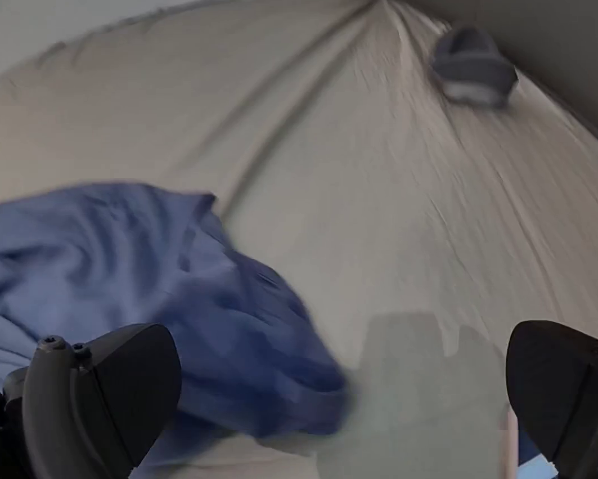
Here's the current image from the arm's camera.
Input: Give me the range from the camera to point [438, 255].
1. 14.3 inches
2. 9.1 inches
Output: 2.
Input: camera to point [528, 402] distance pls
1. 1.6 inches
2. 2.7 inches
Output: 2.
Input: Estimate the camera's range to point [171, 192].
1. 11.5 inches
2. 28.1 inches
3. 18.0 inches
Output: 1.
Input: How far off is point [528, 402] from point [87, 90]?
1. 16.9 inches
2. 29.2 inches
Output: 2.
Input: Find the depth of point [356, 127].
1. 13.1 inches
2. 6.4 inches
Output: 1.
Input: distance from camera to point [368, 148]?
1. 12.2 inches
2. 2.4 inches
3. 7.1 inches
4. 4.1 inches
Output: 1.
Input: Give me the range from the camera to point [87, 90].
1. 39.0 inches
2. 5.4 inches
3. 20.1 inches
4. 10.4 inches
Output: 3.
